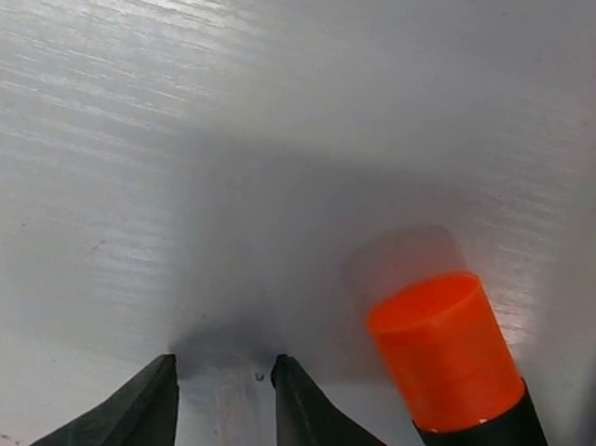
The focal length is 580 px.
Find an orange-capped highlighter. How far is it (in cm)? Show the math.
Position in the image: (436, 334)
Opposite edges: (408, 408), (513, 363)
Apparent size = √((513 - 408)² + (408 - 363)²) = 114 px
Actual size ≈ 2.6 cm
Distance from the camera = focal length · actual size / apparent size = 580 · 2.6 / 114 = 13.2 cm
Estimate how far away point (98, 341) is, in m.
0.149
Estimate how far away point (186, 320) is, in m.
0.144
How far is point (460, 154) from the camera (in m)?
0.120
